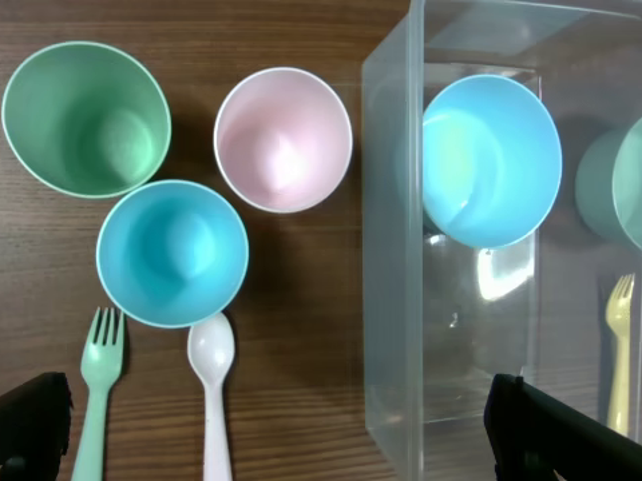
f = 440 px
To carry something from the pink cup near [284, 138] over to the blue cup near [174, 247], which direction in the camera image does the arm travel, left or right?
left
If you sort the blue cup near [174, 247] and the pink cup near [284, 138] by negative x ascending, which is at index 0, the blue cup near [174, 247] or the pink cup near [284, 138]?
the pink cup
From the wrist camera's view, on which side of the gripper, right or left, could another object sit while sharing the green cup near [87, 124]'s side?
left
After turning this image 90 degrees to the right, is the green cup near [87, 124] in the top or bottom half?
top
